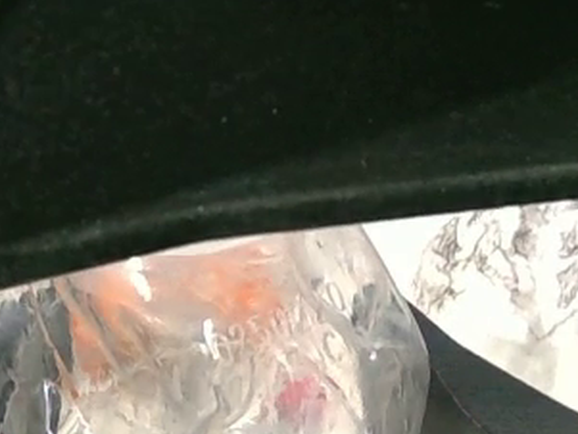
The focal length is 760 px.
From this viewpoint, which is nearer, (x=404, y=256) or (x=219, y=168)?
(x=219, y=168)

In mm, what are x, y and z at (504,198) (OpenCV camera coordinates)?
(18, -2, 64)

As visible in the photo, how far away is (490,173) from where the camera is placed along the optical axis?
0.06 metres

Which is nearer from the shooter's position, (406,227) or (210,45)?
(210,45)

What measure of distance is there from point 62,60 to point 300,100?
0.73 inches

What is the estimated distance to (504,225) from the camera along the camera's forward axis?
58.6 cm

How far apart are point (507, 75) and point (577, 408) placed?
499 millimetres

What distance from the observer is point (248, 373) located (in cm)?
8.2

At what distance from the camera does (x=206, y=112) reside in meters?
0.06

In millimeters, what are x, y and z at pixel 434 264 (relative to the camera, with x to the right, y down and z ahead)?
(108, 35, 569)

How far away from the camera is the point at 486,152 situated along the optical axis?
6.4 centimetres

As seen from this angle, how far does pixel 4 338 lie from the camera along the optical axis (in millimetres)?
109

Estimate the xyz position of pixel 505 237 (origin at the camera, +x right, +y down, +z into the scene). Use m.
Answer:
(0.164, 0.015, 0.581)

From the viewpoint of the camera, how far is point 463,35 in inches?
2.39

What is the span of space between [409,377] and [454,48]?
53 mm

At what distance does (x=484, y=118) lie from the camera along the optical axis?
2.57 inches

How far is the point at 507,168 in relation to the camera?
6.3 cm

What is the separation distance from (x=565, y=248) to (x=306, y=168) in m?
0.55
